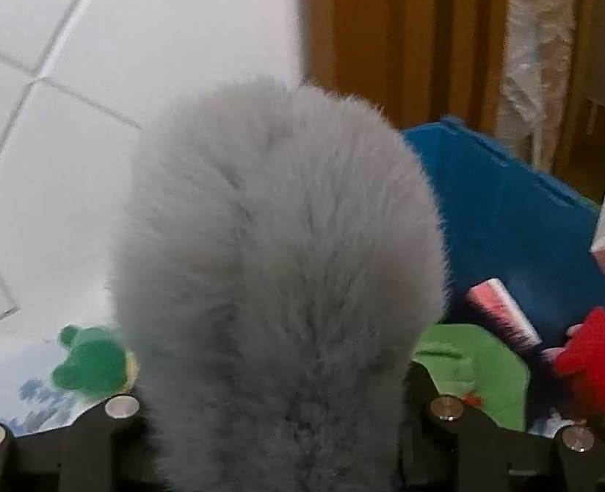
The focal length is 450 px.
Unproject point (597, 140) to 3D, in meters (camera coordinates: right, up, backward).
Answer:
(1.046, 0.344, -1.321)

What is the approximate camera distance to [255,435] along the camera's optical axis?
73 mm

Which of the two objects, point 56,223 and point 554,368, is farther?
point 56,223

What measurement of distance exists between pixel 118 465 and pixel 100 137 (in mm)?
631

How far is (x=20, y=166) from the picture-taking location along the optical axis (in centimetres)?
54.9

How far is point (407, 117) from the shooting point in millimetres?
773

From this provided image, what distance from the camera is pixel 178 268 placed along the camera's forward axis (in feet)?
0.248

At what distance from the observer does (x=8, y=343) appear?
65.7 cm

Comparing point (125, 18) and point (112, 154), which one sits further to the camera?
point (112, 154)

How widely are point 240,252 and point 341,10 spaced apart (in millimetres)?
656

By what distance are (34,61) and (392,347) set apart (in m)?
0.612

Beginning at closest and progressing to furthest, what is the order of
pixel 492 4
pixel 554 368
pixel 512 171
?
pixel 554 368 < pixel 512 171 < pixel 492 4

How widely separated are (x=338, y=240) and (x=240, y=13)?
678 millimetres

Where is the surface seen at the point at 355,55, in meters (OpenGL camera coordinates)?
(0.088, 0.304, -0.681)

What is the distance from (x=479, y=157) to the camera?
1.889 ft

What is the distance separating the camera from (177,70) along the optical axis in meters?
0.630

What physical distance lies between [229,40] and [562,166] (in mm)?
1154

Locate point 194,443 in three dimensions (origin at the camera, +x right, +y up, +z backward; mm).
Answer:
(-19, -35, -74)

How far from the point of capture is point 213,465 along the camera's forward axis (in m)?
0.072

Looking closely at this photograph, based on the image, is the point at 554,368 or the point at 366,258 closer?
the point at 366,258

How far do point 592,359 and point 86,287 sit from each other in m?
0.743

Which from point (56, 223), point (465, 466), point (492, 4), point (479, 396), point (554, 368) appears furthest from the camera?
point (492, 4)

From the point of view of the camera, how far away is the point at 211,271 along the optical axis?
0.247ft
